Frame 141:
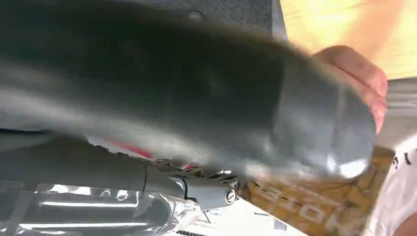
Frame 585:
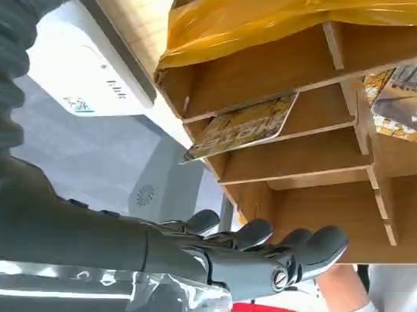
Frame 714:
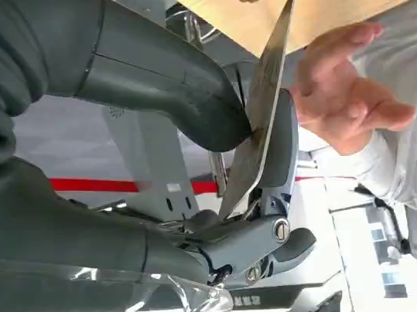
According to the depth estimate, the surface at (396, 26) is 27.3in from the camera.
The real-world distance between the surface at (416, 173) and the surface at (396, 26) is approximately 12.9in.
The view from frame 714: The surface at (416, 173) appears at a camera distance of 26.5in.
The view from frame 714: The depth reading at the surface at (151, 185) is 46.5in.
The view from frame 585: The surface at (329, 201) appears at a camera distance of 9.6in.
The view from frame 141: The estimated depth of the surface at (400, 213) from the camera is 20.7in.
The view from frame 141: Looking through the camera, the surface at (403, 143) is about 22.4in away.
